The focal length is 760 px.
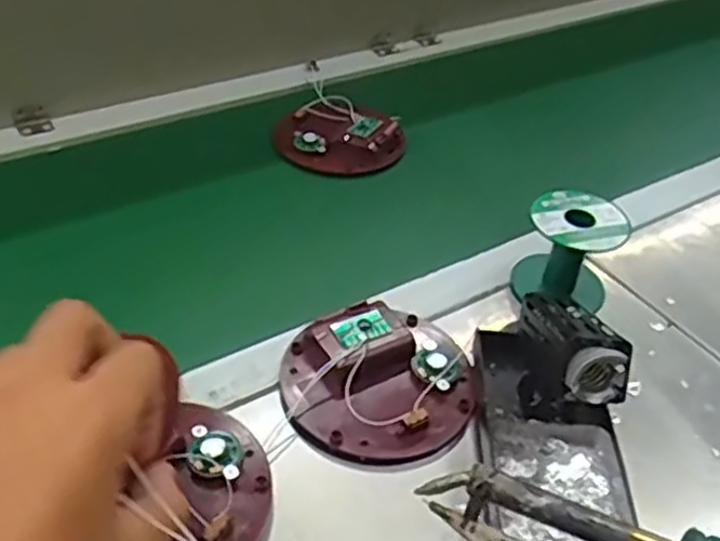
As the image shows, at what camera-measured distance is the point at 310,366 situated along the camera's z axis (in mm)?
485

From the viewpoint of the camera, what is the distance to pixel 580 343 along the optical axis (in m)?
0.363

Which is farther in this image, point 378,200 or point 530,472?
point 378,200

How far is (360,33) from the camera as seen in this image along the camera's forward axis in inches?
52.07

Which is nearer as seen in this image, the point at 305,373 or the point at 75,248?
the point at 305,373

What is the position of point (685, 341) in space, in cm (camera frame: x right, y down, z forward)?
(23.3, 5.1, 54.1)

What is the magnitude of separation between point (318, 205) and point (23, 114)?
277 mm

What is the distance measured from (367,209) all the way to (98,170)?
0.227 meters

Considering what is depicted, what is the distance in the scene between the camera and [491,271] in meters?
0.587

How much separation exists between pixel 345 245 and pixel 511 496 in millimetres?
382

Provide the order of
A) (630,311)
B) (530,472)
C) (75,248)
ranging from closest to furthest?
(530,472) < (630,311) < (75,248)

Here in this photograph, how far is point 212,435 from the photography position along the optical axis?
428 millimetres

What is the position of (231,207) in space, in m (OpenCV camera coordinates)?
(-0.110, -0.054, 0.649)

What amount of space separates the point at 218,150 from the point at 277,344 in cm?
21.9

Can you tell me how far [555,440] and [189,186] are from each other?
369 millimetres

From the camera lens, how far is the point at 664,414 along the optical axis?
494mm

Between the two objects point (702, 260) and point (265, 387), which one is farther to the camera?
point (702, 260)

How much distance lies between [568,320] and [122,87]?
3.694ft

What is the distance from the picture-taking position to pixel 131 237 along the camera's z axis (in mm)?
639

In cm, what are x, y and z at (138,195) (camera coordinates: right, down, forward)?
(-18.6, -6.3, 63.6)

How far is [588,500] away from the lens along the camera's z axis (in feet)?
1.379

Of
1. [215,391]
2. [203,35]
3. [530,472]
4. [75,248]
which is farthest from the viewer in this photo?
[203,35]

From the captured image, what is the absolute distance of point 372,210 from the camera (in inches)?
26.04
